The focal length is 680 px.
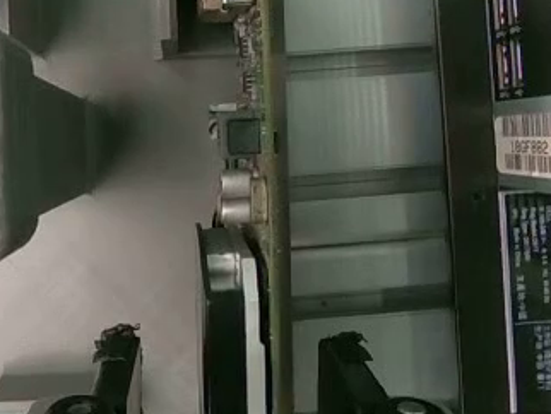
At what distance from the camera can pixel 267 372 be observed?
0.147 m

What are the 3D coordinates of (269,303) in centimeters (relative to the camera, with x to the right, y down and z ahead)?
(-0.2, 2.1, 14.7)

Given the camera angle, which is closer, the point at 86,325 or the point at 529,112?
the point at 529,112

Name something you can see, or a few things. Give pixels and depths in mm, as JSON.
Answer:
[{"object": "card", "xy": [236, 308], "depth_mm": 145}]

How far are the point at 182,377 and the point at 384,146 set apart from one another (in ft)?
0.331

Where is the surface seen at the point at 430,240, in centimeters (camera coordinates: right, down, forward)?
(5.1, 1.1, 23.3)

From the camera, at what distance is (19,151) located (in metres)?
0.080

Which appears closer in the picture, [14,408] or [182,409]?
[14,408]

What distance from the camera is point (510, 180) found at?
21.0 centimetres

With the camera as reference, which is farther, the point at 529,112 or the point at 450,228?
the point at 450,228

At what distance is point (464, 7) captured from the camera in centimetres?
20.9

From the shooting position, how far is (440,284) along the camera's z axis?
0.771 ft

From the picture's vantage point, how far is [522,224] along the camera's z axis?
219mm

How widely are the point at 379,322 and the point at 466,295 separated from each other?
30 mm

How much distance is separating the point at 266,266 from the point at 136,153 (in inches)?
3.32

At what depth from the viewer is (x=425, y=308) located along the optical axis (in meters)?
0.235

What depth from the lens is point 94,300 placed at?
217mm

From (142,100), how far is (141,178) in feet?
0.084
